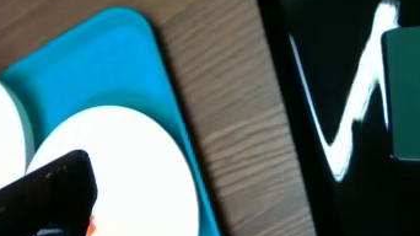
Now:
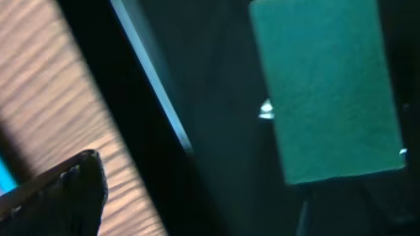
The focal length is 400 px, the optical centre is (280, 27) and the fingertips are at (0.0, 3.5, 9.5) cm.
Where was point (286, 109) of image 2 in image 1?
[402, 104]
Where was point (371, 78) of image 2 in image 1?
out of view
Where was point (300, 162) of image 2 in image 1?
[408, 143]
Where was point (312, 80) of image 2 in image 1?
out of view
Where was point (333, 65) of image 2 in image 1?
out of view
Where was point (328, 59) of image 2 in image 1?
out of view
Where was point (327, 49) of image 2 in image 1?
out of view
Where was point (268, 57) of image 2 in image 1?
[394, 68]
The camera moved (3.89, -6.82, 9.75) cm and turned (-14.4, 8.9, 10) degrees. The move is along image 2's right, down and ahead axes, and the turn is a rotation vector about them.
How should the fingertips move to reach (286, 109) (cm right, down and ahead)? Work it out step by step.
In image 1: (402, 104)
Lens distortion: small
Corrected for the turn = (402, 104) rotated by (14.4, -8.9, -10) degrees = (338, -14)
Disparity in y = -14 - 109 = -123 px
Pixels from centre = -14 - 27 = -41 px
Depth = (focal length · move down - pixels from centre · move ahead) / disparity = (400 · (-6.82) - (-41) · 9.75) / (-123) = (-2728 - (-399.75)) / (-123) = -2328.25 / (-123) = 18.9 cm
Right of the camera = (x - centre x) · depth / focal length = (286 - 280) · 18.9 / 400 = 0.3 cm
Down from the camera = (y - centre y) · depth / focal length = (109 - 27) · 18.9 / 400 = 3.9 cm
Offset = (right, down, depth) - fingertips = (0.3, 3.9, 18.9) - (0.0, 3.5, 9.5) = (0.3, 0.4, 9.4) cm
Between the fingers? no
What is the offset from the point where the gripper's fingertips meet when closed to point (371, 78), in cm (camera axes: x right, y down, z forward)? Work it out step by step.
In image 1: out of view, so can't triangulate
Depth ≈ 18.2 cm
Right of the camera = (x - centre x) · depth / focal length = (371 - 280) · 18.2 / 400 = 4.1 cm
Down from the camera = (y - centre y) · depth / focal length = (78 - 27) · 18.2 / 400 = 2.3 cm
Offset = (right, down, depth) - fingertips = (4.1, 2.3, 18.2) - (0.0, 3.5, 9.5) = (4.1, -1.2, 8.7) cm
Between the fingers? no
